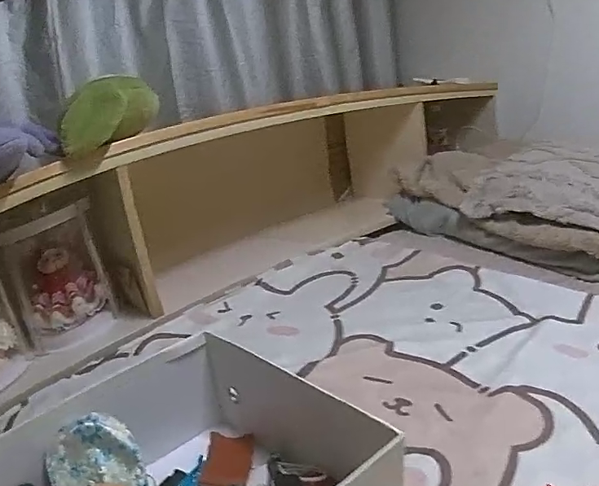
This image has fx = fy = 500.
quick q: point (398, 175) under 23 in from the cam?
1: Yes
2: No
2: No
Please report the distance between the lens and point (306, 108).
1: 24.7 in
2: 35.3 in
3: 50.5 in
2: 35.3 in
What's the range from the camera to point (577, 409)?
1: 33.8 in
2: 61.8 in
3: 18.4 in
3: 18.4 in
